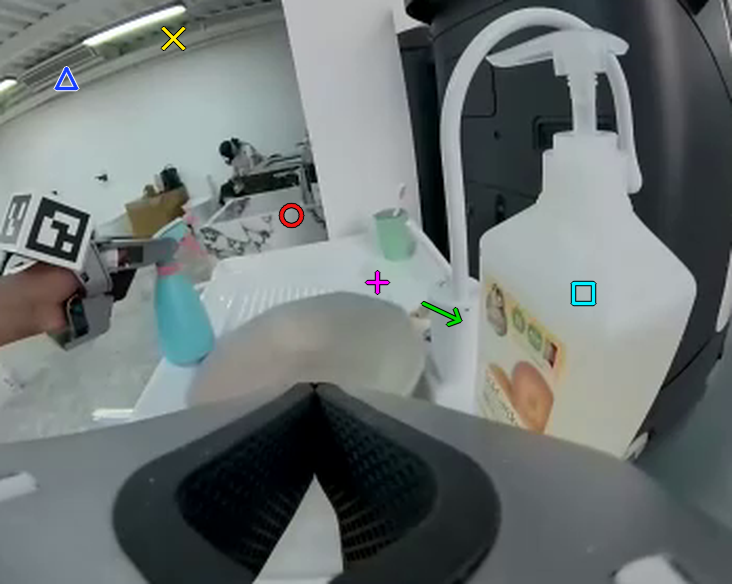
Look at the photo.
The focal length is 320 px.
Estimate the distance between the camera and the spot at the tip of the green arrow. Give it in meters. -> 0.32 m.
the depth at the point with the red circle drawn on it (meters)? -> 1.06 m.
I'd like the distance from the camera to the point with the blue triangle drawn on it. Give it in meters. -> 2.49 m.
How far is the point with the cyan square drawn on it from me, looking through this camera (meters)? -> 0.11 m.
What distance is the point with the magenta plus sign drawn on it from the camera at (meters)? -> 0.59 m.
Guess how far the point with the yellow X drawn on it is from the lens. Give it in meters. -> 2.71 m.
